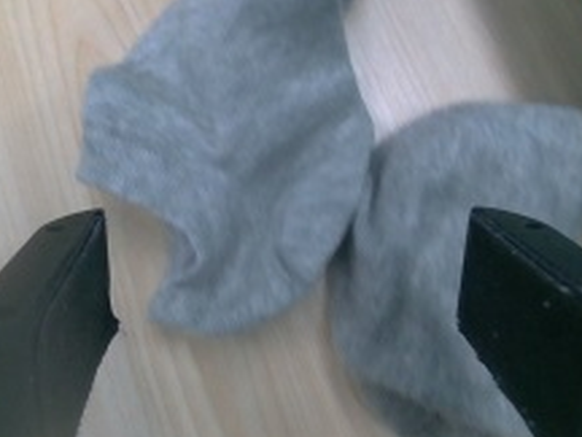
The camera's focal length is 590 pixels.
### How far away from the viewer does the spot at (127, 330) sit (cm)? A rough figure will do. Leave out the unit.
17

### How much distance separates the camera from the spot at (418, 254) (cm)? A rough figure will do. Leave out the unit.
14

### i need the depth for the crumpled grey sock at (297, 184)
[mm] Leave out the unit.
154

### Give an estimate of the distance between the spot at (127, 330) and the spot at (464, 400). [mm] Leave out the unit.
93

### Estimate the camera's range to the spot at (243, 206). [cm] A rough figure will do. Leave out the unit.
16

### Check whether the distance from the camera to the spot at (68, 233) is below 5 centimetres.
No.

